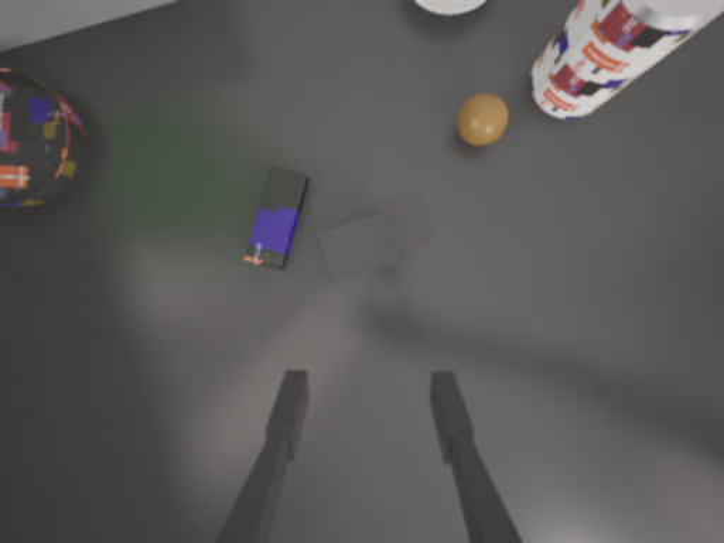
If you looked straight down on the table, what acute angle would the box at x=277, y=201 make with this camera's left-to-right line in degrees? 74
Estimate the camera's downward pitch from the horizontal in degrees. 86
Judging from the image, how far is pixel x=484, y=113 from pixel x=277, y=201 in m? 0.187
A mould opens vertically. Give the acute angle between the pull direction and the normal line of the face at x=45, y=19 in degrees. 90
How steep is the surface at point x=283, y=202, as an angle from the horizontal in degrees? 0
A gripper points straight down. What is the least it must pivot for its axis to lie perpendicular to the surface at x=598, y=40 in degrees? 90
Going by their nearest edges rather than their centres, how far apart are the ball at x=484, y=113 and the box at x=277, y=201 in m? 0.138
